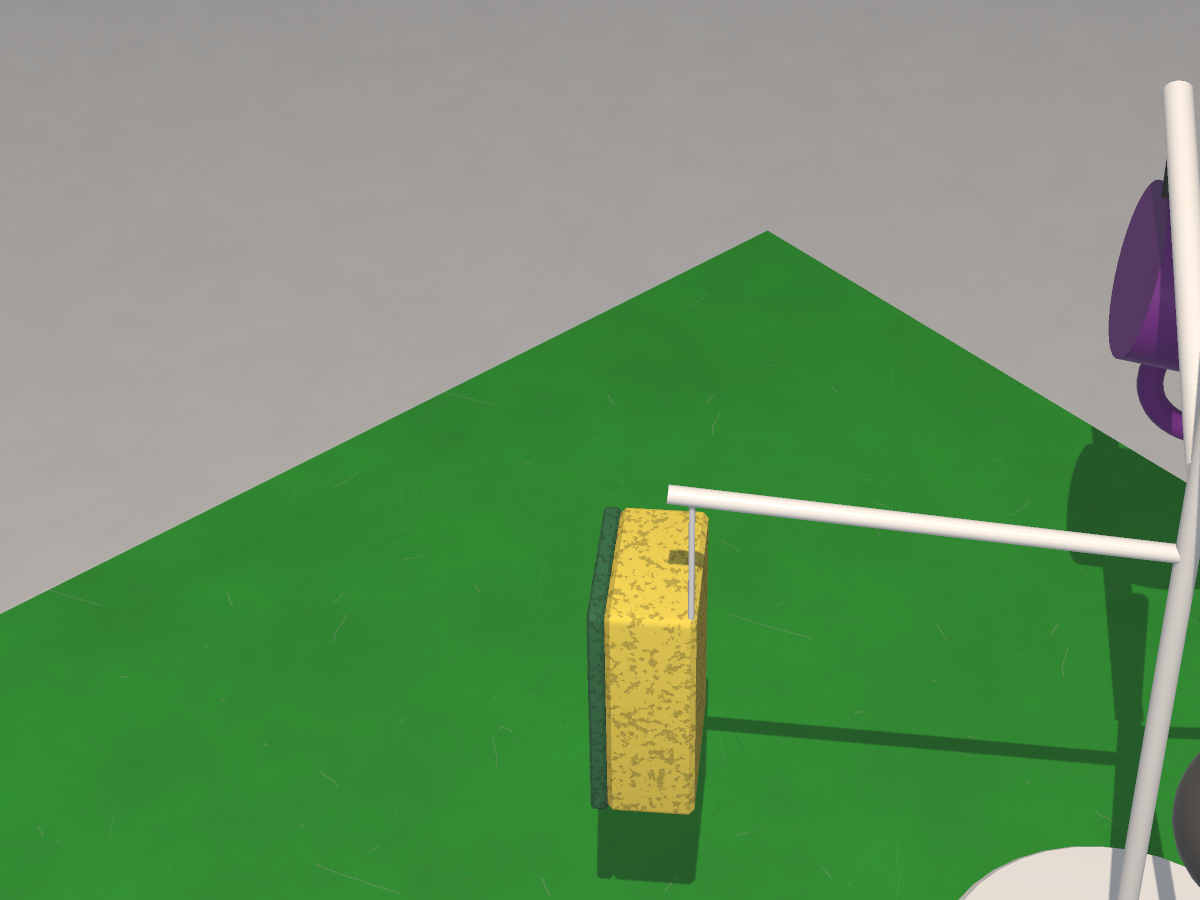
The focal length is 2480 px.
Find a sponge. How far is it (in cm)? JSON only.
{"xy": [646, 661], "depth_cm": 85.2}
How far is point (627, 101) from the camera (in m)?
2.93
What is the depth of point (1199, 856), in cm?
64.1
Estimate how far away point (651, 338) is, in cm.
128.5
